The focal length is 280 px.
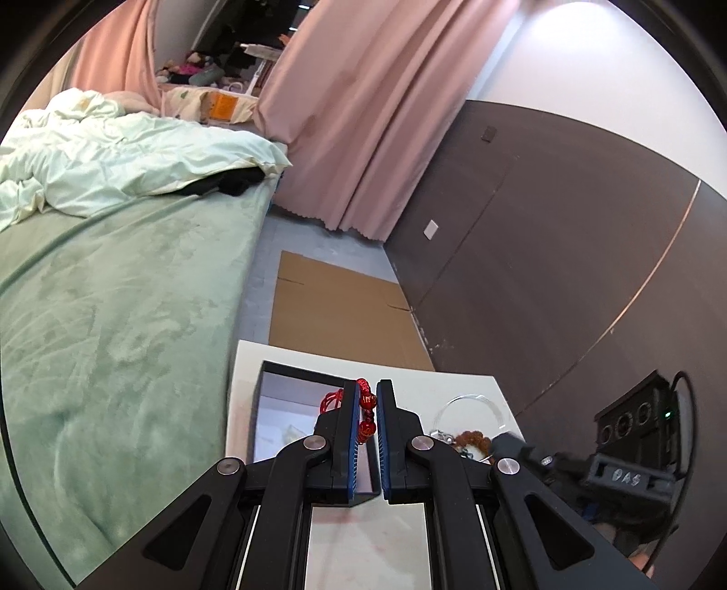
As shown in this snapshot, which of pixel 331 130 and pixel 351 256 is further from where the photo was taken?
pixel 351 256

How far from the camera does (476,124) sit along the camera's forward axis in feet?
3.821

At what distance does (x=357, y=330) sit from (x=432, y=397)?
76.0 cm

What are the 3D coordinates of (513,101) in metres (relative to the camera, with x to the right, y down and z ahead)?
(0.731, -1.060, 0.933)

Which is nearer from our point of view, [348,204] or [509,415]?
[509,415]

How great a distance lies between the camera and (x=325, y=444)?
0.078 m

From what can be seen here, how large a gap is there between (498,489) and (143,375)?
303 mm

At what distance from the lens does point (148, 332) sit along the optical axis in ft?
0.811

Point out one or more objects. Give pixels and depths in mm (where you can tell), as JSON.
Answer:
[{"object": "white table", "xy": [455, 386], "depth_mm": 421}, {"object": "open black jewelry box", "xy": [273, 377], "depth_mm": 247}, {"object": "clear bangle", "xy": [473, 409]}, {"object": "green cover", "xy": [114, 318]}, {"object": "red bead bracelet", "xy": [366, 406]}, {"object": "dark wall panel", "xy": [545, 250], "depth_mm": 765}]

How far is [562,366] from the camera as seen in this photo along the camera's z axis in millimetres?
642

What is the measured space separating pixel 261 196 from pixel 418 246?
1002 mm

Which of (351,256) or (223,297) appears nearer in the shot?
(223,297)

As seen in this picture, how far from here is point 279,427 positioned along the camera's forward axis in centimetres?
25.0

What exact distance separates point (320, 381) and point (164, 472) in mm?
174

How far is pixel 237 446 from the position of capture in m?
0.217

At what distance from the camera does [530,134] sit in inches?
33.09

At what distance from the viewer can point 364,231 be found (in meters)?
1.722

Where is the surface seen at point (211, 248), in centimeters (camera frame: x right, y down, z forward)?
(-26.0, -11.3, 41.1)
